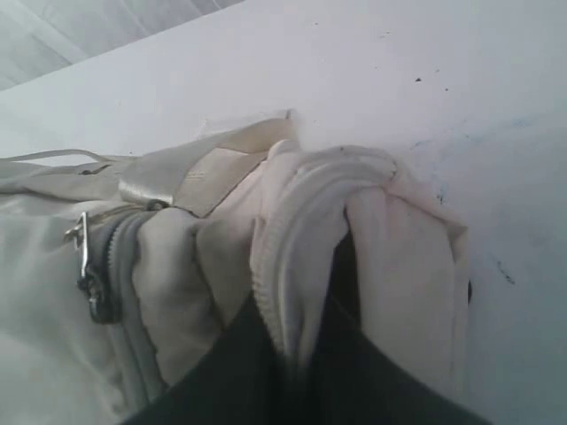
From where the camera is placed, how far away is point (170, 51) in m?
0.61

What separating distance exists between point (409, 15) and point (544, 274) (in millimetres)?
271

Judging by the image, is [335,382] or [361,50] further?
[361,50]

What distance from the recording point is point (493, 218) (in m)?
0.29

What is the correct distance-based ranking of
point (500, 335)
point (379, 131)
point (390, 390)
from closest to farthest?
point (390, 390)
point (500, 335)
point (379, 131)

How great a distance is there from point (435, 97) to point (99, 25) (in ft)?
2.22

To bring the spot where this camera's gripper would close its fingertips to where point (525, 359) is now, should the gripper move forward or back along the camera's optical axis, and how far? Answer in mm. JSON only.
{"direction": "forward", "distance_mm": 129}

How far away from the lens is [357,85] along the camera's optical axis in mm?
409

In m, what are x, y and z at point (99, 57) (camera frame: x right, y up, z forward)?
(-0.295, 0.222, 0.712)

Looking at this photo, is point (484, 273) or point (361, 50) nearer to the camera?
point (484, 273)

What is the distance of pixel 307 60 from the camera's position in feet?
1.51

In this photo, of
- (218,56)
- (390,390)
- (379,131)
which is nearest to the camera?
(390,390)

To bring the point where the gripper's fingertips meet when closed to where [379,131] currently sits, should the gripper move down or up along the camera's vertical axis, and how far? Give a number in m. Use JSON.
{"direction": "up", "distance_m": 0.087}

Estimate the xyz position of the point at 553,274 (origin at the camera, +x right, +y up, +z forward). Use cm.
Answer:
(16.1, -4.8, 26.2)

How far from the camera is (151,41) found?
2.137 feet

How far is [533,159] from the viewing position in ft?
0.98

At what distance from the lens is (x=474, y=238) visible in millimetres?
293

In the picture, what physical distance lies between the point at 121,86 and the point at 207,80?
0.17m

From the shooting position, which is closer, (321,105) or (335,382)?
(335,382)

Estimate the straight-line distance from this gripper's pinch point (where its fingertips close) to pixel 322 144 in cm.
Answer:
29.0

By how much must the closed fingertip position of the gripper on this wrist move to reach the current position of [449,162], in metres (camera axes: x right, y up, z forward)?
(0.123, 0.057, 0.207)

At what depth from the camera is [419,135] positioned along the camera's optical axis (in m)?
0.35

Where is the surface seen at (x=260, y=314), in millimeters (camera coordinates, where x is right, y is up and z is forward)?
(-5, -26, 94)

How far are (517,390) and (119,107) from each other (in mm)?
554

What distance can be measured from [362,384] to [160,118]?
51.6cm

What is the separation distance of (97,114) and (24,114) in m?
0.22

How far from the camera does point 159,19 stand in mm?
757
